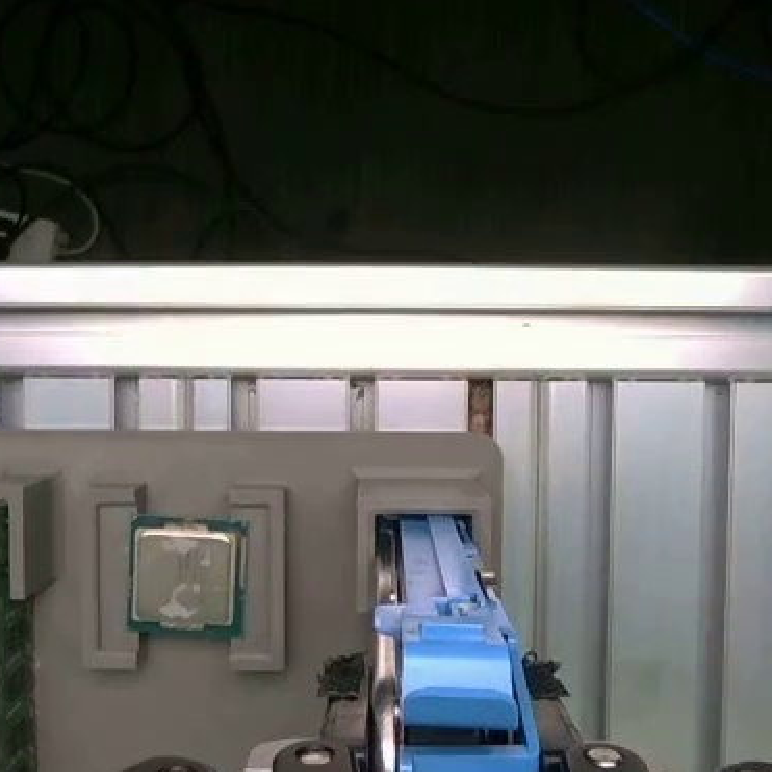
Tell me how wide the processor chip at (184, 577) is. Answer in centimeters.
3.6cm

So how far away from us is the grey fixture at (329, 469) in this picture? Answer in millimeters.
270mm

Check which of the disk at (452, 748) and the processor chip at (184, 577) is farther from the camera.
the processor chip

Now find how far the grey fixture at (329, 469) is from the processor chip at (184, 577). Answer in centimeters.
5.7cm

